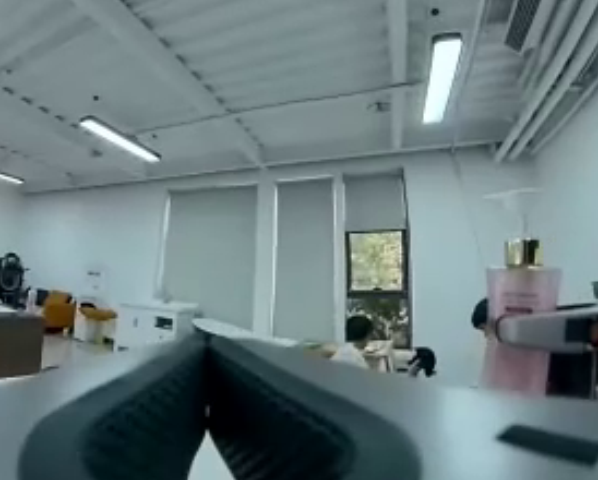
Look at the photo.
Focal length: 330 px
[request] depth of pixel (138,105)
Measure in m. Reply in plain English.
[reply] The distance from the camera to pixel (138,105) is 2.905 metres.
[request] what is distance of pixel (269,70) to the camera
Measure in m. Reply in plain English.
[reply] The distance between the lens and pixel (269,70) is 2.540 metres.
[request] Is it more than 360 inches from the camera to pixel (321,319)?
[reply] Nope
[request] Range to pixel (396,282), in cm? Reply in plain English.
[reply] Seen from the camera, pixel (396,282) lies at a depth of 415.6 centimetres.
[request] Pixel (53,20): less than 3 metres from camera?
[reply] Yep
